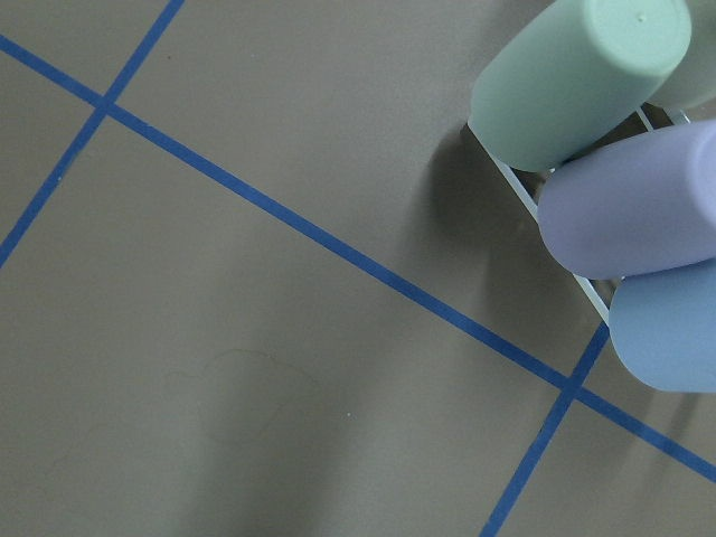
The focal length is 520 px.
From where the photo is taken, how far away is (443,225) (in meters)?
0.375

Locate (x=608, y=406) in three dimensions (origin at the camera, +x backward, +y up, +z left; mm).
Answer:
(-361, -98, -175)

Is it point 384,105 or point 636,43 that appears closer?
point 636,43

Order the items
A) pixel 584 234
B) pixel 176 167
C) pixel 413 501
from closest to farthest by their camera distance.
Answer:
pixel 584 234 → pixel 413 501 → pixel 176 167

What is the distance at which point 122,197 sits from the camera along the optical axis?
1.248 feet

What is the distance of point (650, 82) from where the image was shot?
0.761 ft

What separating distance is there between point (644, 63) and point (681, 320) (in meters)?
0.126

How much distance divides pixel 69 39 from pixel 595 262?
1.331ft

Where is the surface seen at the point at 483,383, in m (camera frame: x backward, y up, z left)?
(-0.364, -0.082, -0.088)

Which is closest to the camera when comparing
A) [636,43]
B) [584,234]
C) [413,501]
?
[636,43]

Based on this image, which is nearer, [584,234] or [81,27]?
[584,234]

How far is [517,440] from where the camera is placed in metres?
0.360

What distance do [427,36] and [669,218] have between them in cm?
23.7

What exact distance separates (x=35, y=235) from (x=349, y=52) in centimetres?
27.0

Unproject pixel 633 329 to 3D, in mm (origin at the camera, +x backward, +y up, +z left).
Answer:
(-287, -35, -153)

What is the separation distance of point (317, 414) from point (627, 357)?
20.2 cm

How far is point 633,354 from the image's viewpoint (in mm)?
290

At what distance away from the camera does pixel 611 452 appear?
35.8 cm

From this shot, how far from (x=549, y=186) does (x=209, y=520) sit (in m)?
0.316

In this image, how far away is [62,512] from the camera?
359 millimetres

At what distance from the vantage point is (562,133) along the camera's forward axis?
0.903ft

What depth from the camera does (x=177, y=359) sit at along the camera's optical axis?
0.368 m

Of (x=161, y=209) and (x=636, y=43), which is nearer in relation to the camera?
(x=636, y=43)
